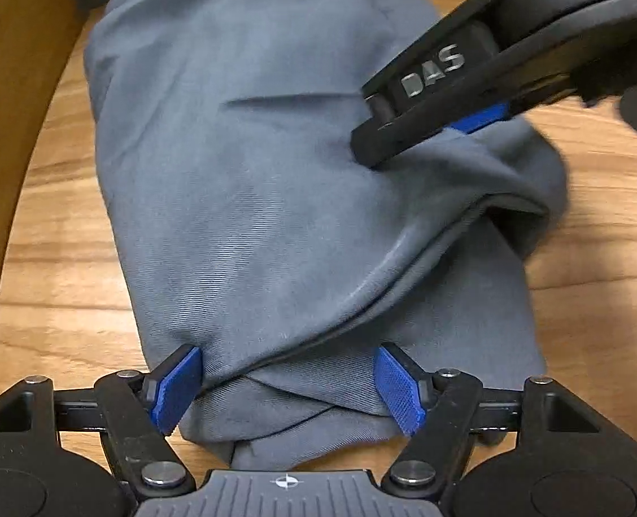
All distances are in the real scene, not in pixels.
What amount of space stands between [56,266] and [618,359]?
0.317 meters

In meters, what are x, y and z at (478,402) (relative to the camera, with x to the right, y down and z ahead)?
(0.038, 0.033, 0.089)

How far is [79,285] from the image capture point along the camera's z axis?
7.77 inches

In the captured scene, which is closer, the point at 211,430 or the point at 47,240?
the point at 211,430

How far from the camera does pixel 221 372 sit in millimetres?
135

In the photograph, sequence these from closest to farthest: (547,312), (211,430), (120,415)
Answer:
(120,415) → (211,430) → (547,312)

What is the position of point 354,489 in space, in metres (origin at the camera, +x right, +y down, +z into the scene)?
(0.006, 0.037, 0.060)

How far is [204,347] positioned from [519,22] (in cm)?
13.6

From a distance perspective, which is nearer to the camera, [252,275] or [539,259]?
[252,275]

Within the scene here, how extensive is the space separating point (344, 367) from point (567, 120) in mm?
226

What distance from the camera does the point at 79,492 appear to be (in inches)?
1.98

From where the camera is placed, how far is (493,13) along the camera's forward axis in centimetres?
8.5

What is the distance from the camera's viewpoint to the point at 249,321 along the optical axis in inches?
5.50

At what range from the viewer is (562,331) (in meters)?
0.190

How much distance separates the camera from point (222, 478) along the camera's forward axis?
0.199 feet

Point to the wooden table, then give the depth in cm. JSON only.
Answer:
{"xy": [55, 273], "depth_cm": 20.0}

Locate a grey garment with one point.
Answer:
(253, 160)

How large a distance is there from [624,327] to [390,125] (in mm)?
184

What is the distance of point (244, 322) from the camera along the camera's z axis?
140 mm
